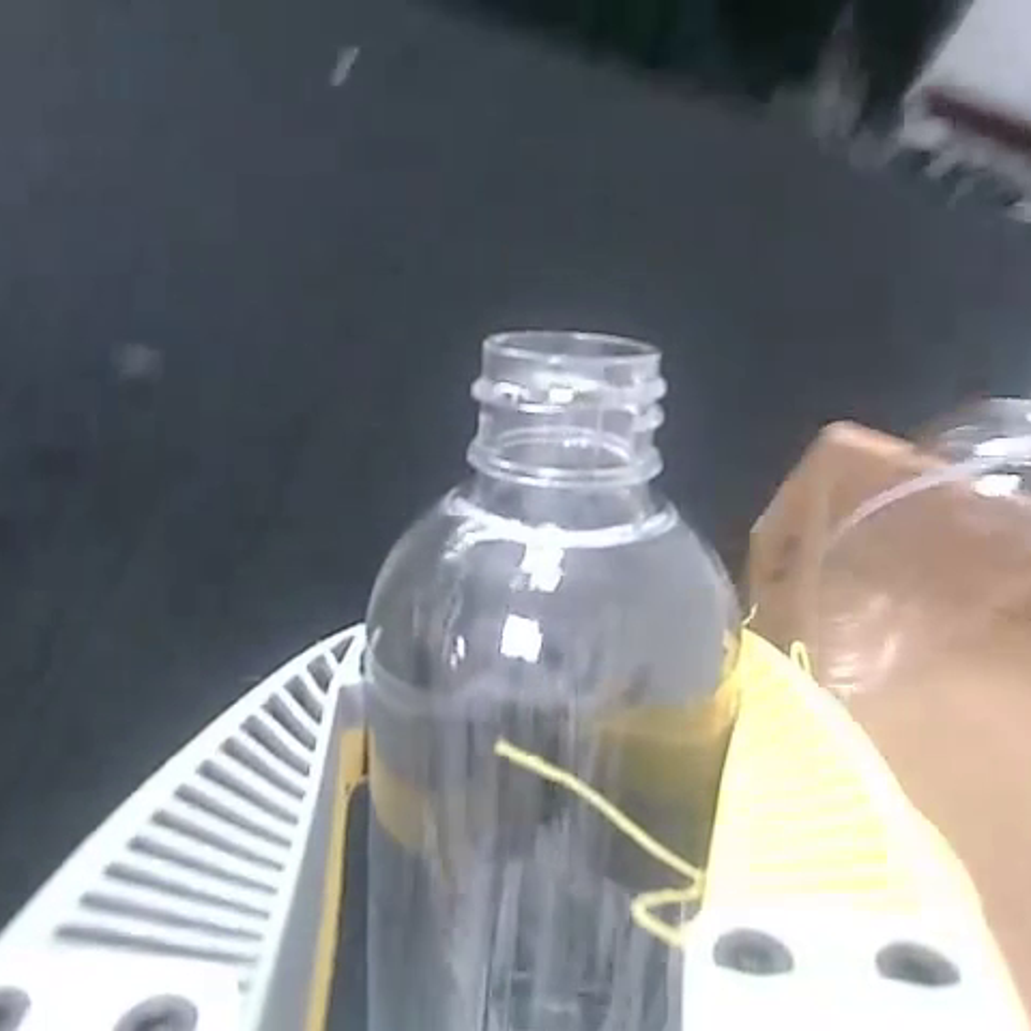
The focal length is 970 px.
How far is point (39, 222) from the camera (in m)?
0.335
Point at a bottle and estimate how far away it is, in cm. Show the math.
Location: (550, 617)
Edge pixels: (368, 680), (727, 680)
Apparent span = 727 - 368 = 359 px
True span: about 4.1 cm
Distance = focal length * true span / apparent span = 970 * 4.1 / 359 = 11.1 cm
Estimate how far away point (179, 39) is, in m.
0.397
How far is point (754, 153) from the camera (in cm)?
42.6
